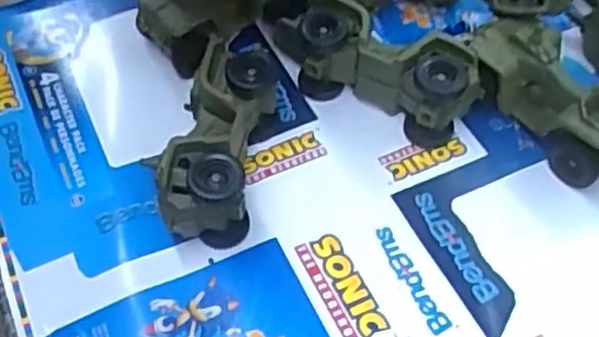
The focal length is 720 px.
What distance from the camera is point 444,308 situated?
0.566 meters

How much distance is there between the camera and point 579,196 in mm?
653

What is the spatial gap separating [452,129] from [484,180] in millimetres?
55

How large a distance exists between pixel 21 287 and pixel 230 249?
17.1 cm

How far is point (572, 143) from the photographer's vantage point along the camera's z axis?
0.606 meters

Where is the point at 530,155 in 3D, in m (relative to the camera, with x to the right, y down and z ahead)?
(0.207, -0.011, 0.648)

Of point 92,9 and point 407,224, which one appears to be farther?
point 92,9

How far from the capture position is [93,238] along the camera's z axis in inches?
23.56

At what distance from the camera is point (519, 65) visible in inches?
24.70

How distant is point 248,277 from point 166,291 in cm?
6.7

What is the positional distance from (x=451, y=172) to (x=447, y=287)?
0.367ft

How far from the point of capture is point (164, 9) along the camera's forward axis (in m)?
0.660

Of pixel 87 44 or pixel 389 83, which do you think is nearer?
pixel 389 83

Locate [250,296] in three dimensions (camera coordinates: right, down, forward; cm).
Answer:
(-3.9, 10.2, 57.1)

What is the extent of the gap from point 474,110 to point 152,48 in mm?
326

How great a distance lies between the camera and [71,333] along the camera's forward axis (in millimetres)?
549

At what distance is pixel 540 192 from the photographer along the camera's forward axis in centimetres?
65.0

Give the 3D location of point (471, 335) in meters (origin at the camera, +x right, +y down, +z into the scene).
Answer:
(0.130, 0.127, 0.551)

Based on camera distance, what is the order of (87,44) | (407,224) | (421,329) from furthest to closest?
(87,44) → (407,224) → (421,329)

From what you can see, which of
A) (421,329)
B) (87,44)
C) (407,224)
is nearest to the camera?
(421,329)

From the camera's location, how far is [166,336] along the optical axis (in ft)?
1.793

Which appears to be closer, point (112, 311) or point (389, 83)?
point (112, 311)

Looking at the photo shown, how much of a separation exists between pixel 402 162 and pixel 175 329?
0.247 meters
